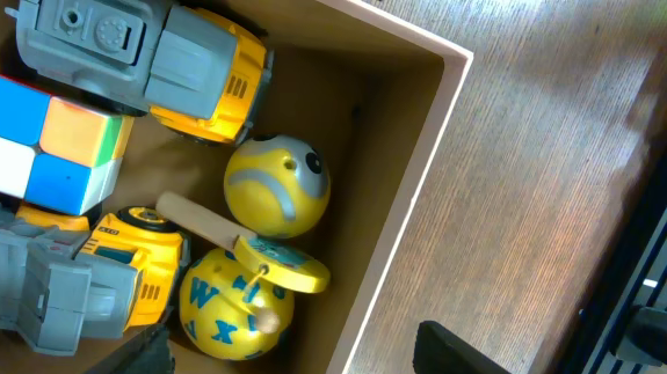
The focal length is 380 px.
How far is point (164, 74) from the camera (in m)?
0.149
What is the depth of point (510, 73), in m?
0.247
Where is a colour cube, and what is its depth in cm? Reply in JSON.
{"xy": [49, 143], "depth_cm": 16.6}
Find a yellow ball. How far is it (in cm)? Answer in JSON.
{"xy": [222, 320], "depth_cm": 18.7}
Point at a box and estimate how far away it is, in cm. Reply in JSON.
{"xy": [335, 52], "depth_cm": 18.9}
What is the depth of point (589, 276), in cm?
30.1
